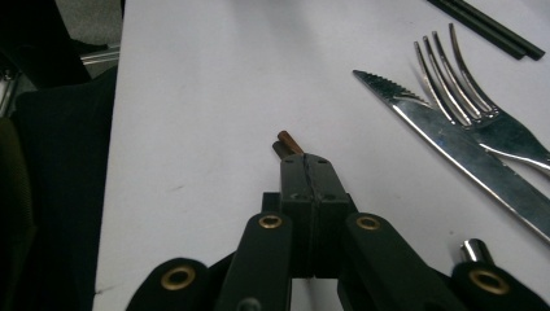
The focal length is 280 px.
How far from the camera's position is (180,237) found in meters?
0.106

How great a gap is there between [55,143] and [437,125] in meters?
0.236

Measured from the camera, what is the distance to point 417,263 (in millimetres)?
46

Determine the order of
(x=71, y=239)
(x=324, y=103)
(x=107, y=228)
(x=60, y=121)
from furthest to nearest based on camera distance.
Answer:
(x=60, y=121)
(x=71, y=239)
(x=324, y=103)
(x=107, y=228)

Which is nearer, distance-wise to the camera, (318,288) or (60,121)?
(318,288)

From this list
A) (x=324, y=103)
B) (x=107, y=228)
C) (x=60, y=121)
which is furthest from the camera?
(x=60, y=121)

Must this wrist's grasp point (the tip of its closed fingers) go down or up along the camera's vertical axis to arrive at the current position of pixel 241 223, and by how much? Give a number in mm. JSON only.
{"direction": "down", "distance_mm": 17}

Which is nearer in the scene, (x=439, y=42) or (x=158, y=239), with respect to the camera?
(x=158, y=239)

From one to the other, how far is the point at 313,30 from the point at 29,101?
0.224m

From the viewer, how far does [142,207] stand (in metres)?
0.112

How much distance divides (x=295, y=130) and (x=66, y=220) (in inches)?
6.00

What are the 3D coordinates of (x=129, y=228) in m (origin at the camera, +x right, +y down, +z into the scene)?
(-0.056, 0.028, 0.108)

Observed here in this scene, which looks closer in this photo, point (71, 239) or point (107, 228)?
point (107, 228)

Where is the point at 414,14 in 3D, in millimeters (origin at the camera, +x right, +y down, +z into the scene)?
(79, -80, 158)

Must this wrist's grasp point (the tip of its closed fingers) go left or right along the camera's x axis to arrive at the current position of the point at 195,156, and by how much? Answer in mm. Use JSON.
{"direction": "left", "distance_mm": 43}

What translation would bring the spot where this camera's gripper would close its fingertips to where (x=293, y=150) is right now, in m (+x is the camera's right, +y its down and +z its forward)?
(-0.001, -0.010, 0.003)

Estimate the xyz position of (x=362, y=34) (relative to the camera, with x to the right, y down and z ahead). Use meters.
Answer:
(0.048, -0.066, 0.152)

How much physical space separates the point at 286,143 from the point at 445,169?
0.066 metres

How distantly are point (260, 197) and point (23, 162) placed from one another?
0.190 meters

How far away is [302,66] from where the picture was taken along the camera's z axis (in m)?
0.143

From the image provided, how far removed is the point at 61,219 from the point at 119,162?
8.9cm

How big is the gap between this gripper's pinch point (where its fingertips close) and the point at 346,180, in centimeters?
2.0

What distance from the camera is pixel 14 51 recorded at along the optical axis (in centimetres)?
27.0

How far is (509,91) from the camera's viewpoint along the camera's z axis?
0.130 m

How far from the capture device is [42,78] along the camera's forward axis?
0.297 m

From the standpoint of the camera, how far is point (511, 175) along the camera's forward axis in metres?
0.107

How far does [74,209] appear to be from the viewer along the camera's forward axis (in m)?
0.173
